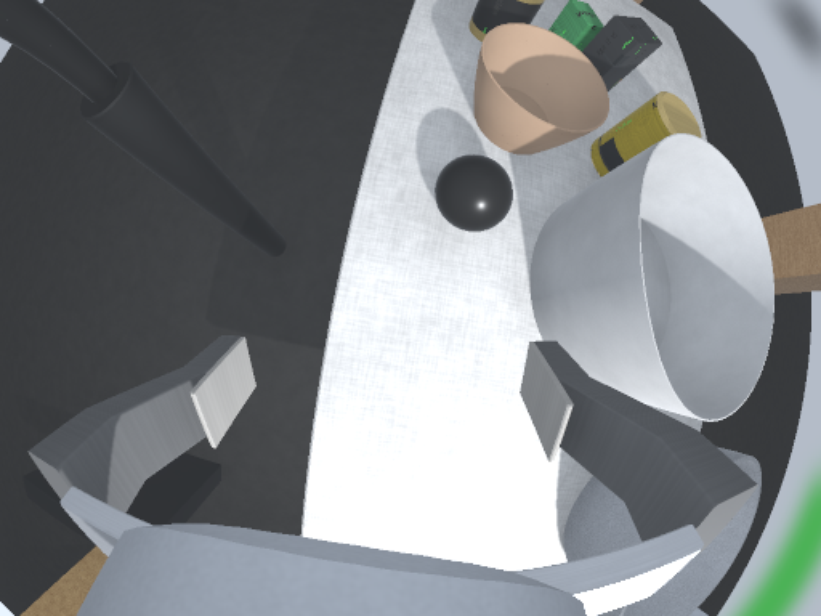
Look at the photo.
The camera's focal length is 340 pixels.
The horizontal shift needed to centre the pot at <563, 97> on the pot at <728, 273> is 21.0 centimeters.
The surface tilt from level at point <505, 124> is 78 degrees.
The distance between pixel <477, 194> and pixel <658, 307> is 27.4 centimeters.
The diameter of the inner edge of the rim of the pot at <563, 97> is 12.4 centimeters.
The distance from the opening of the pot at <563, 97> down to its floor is 8.4 centimeters.
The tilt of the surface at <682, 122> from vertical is 90 degrees.
